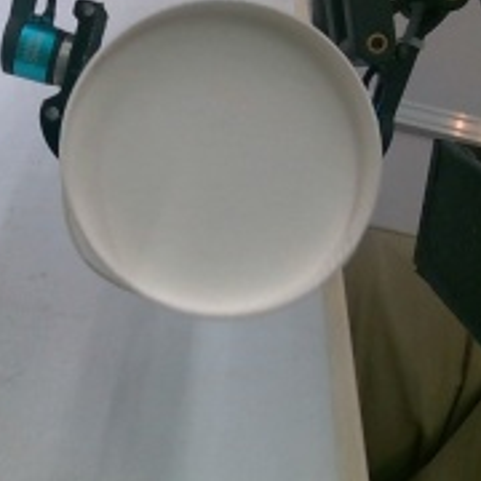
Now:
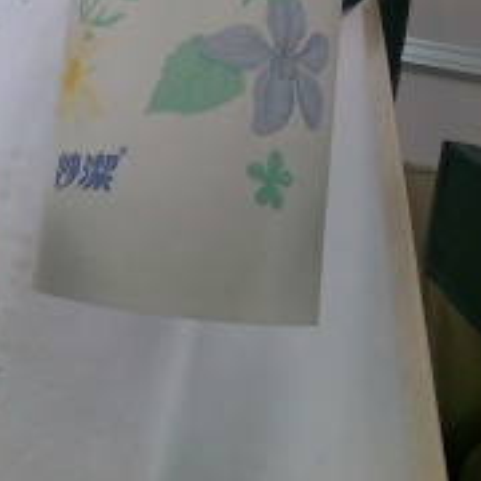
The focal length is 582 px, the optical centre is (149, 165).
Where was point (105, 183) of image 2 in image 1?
moved
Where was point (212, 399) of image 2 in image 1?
[158, 461]
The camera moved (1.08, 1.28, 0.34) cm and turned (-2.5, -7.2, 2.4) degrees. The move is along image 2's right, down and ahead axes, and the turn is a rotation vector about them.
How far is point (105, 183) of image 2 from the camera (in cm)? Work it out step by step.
Same point in image 1: it moved, so can't triangulate
Depth by eye ≈ 10.3 cm
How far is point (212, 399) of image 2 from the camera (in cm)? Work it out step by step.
Same point in image 1: (158, 461)
Lens distortion: small
Without the rotation = (158, 461) rotated by (2.5, 7.2, -2.4) degrees = (243, 431)
Disparity in y = 431 − 399 = 32 px
Pixels from centre = 431 − 165 = 266 px
Depth = (focal length × move down − pixels from centre × move ahead) / disparity = (582 × 1.28 − 266 × 0.34) / 32 = (744.96 − 90.44) / 32 = 654.52 / 32 = 20.5 cm
